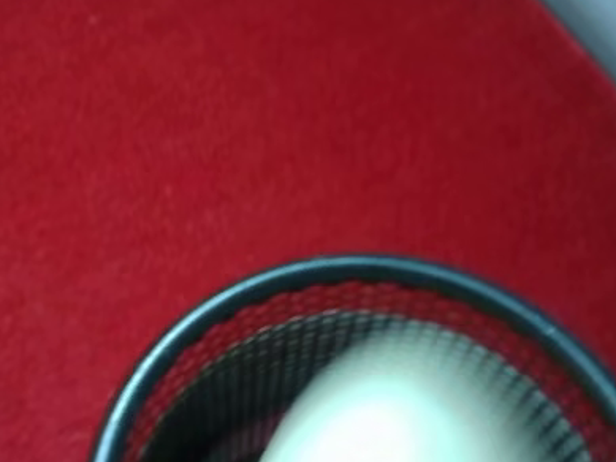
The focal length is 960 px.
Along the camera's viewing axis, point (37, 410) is 24.2 cm out.
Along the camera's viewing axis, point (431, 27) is 30.9 cm out.
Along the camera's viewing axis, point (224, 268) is 26.4 cm out.
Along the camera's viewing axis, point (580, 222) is 28.0 cm out.
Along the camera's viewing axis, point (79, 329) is 25.3 cm out.
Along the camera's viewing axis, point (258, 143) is 28.5 cm out.
